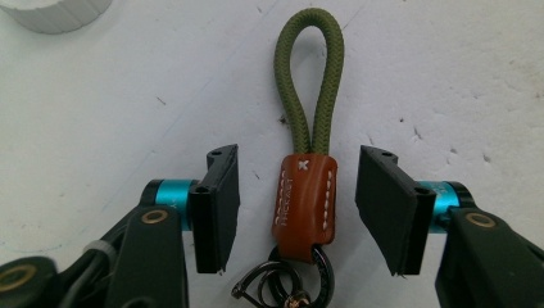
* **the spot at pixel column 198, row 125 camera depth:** 12.4cm
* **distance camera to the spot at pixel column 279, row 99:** 12.5cm
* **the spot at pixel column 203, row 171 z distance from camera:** 12.0cm
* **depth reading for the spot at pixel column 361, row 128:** 12.2cm
